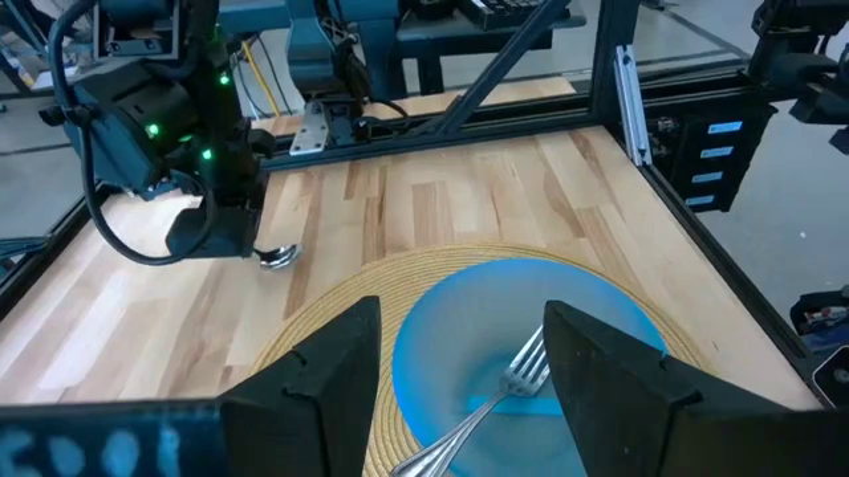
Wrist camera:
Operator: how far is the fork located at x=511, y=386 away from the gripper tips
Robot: 0.238 m.
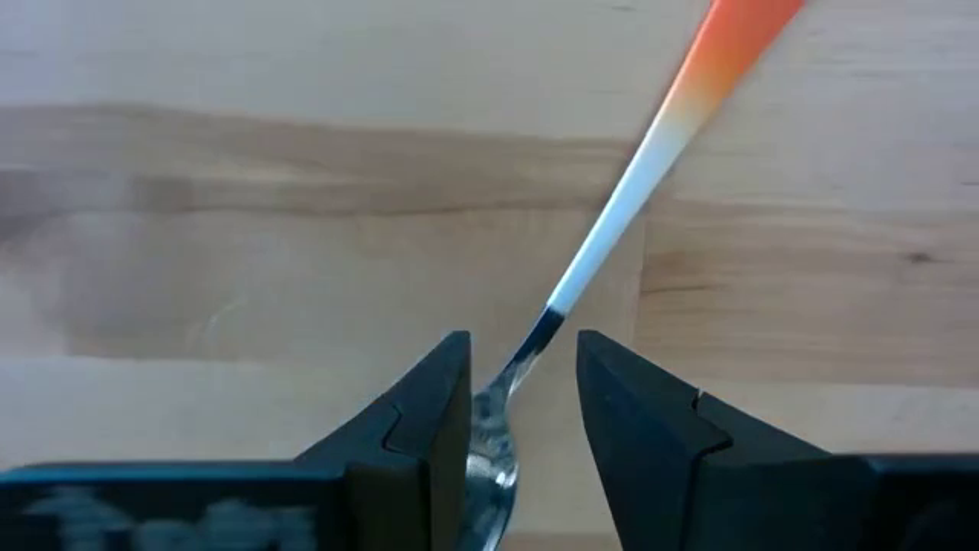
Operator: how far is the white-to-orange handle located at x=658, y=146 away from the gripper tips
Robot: 0.056 m.
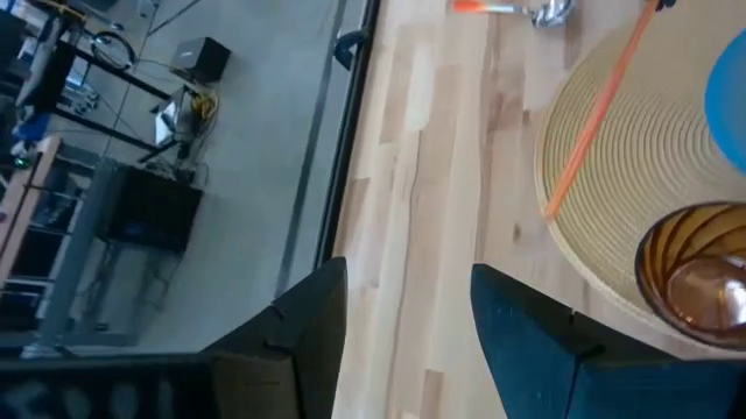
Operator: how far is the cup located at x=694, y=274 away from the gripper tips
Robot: 0.326 m.
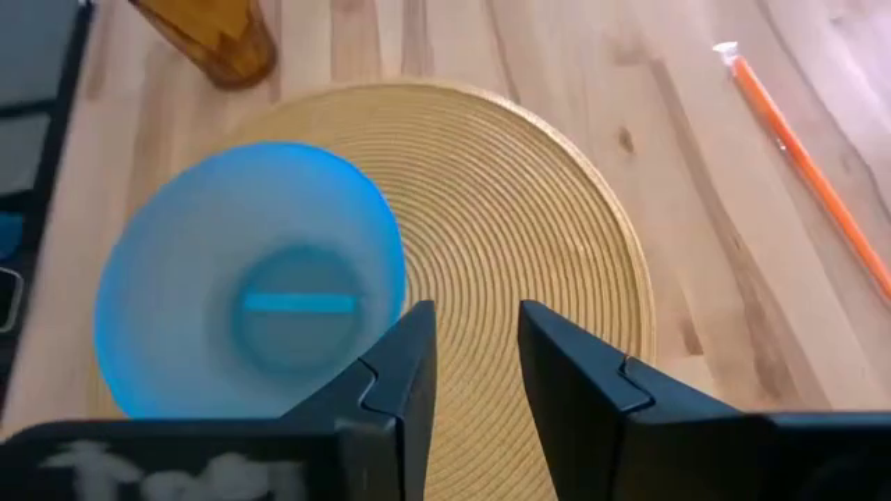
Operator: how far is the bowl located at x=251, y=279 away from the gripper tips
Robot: 0.244 m.
